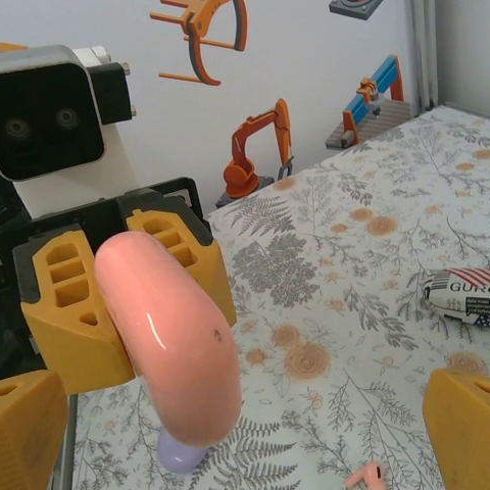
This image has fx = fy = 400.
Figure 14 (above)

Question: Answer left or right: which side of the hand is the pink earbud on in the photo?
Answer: right

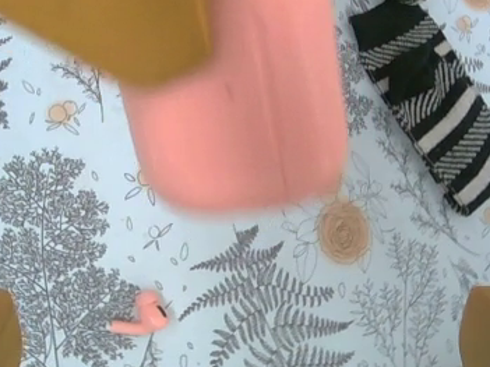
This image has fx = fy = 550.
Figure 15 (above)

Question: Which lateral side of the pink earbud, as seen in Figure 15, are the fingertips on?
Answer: right

